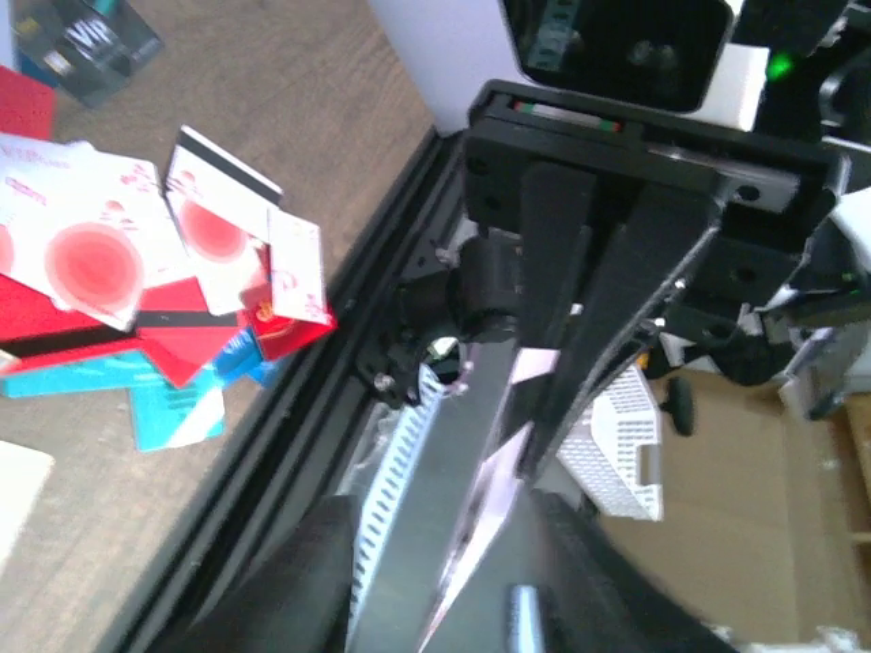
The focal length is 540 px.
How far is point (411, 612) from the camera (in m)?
0.463
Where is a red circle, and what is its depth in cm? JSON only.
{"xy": [95, 268], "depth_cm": 29.8}
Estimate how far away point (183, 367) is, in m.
0.331
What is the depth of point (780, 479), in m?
2.759
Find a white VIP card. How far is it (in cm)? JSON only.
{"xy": [222, 200], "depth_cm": 38.0}
